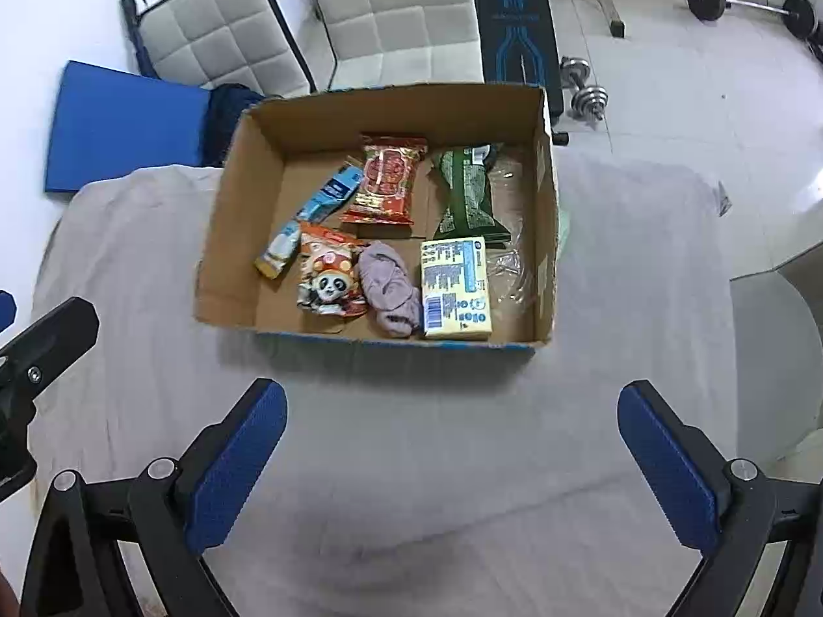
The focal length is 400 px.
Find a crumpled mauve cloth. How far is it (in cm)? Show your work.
Position in the image: (392, 288)
Edges: (369, 243), (410, 336)
Size in the image = √((410 − 369)² + (336 − 243)²) = 102 px
Physical size ≈ 10.3 cm
Depth = focal length × physical size / size in the image = 400 × 10.3 / 102 = 40.4 cm
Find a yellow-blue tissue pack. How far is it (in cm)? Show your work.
Position in the image: (457, 288)
Edges: (453, 239), (458, 339)
Size in the image = √((458 − 453)² + (339 − 239)²) = 100 px
Physical size ≈ 9.5 cm
Depth = focal length × physical size / size in the image = 400 × 9.5 / 100 = 38.0 cm
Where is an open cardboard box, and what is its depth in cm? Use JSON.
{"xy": [220, 243], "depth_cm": 37.1}
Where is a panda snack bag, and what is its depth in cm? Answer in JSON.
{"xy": [329, 279], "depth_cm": 39.3}
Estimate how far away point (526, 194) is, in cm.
44.1
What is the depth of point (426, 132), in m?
0.443
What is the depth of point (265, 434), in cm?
9.7
